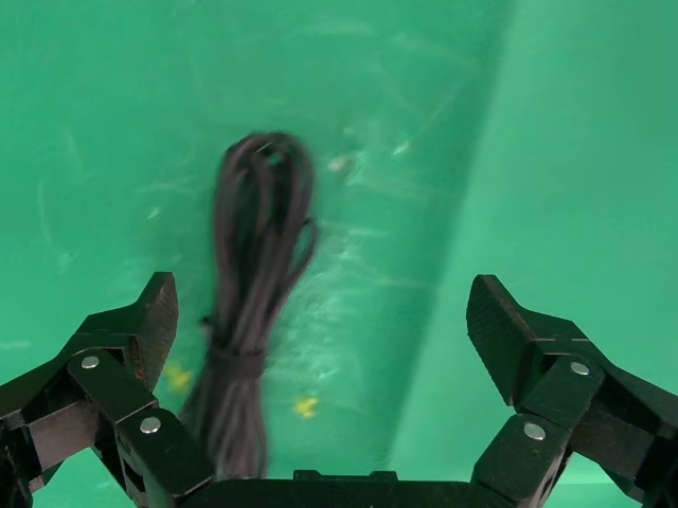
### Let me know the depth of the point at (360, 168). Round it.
20 centimetres

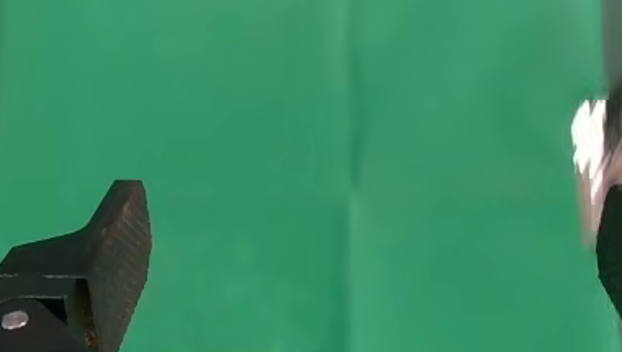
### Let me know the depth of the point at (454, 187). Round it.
40 centimetres

